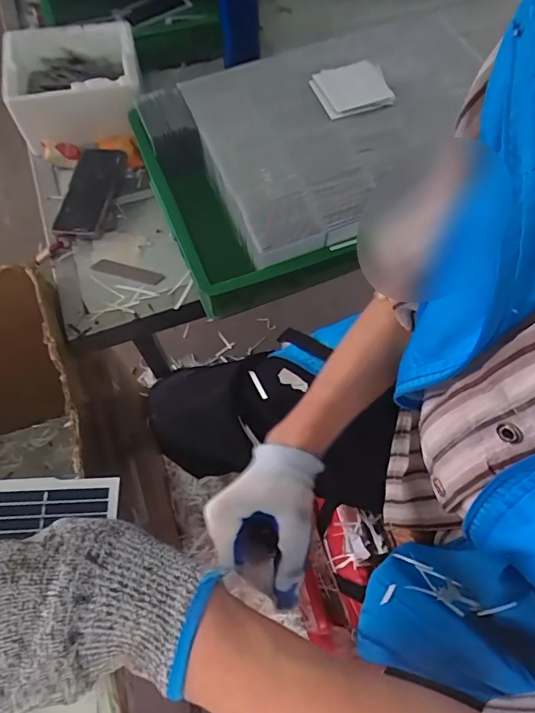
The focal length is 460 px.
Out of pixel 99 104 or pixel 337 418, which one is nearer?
pixel 337 418

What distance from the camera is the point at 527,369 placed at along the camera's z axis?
8.60 inches

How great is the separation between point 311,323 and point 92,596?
3.401 ft

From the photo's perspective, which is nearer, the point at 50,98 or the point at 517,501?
the point at 517,501

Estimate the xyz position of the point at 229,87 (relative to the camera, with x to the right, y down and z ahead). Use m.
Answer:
(-0.057, -0.401, 0.682)

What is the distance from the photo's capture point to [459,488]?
10.45 inches

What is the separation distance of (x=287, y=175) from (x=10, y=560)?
0.53 meters

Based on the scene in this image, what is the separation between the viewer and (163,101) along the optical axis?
2.201ft

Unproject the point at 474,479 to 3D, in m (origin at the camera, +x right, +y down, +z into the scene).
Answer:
(0.116, 0.069, 0.256)

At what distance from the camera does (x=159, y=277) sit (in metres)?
0.65

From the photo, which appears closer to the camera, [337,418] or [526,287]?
[526,287]

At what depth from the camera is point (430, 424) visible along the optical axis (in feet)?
0.90

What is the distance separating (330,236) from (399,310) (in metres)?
0.23

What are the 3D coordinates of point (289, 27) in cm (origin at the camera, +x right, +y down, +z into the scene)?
(4.7, -70.2, 97.7)

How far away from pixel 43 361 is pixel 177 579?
76.5 centimetres

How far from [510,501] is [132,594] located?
0.20 m

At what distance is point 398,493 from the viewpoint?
1.473ft

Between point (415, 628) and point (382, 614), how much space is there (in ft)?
0.11

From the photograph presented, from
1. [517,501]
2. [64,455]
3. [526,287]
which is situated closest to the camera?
[526,287]

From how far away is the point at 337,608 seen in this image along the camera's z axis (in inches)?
26.68

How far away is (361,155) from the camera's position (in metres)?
0.61

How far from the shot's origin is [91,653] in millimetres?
218

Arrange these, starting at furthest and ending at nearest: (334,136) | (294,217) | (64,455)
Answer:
(64,455) > (334,136) > (294,217)
